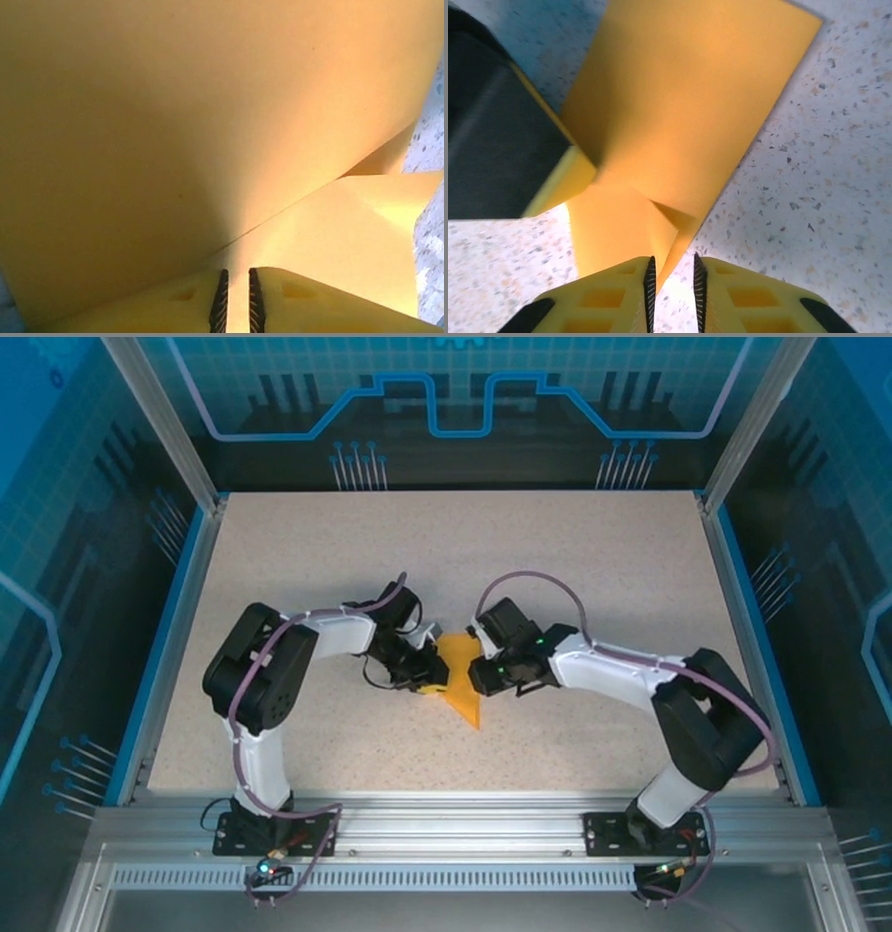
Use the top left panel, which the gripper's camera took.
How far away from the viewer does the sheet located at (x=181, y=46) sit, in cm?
~6.0 cm.
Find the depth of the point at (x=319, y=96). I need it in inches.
~3.4 in.
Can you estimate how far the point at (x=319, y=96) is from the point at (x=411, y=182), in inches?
~1.9 in.
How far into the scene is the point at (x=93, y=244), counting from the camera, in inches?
~2.7 in.
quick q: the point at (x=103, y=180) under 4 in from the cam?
Yes.
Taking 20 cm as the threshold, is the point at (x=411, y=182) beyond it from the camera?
No.
